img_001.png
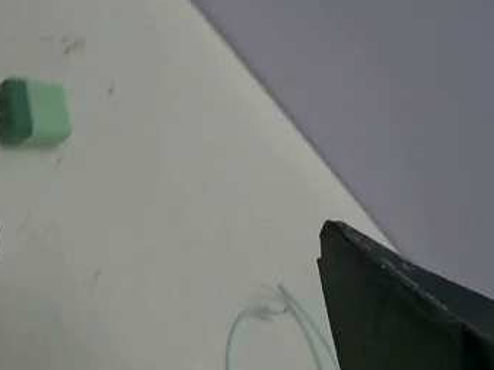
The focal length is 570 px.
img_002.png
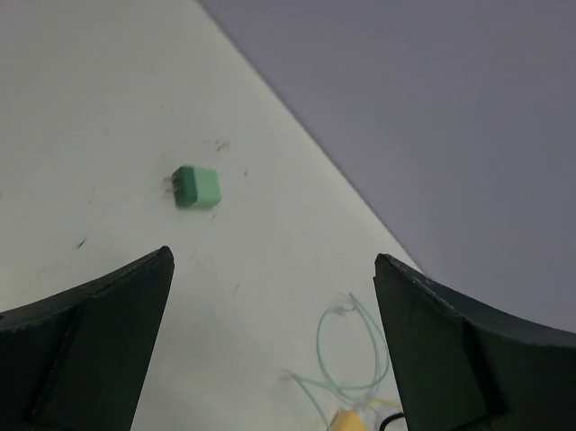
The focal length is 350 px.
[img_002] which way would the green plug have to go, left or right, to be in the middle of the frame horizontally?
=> right
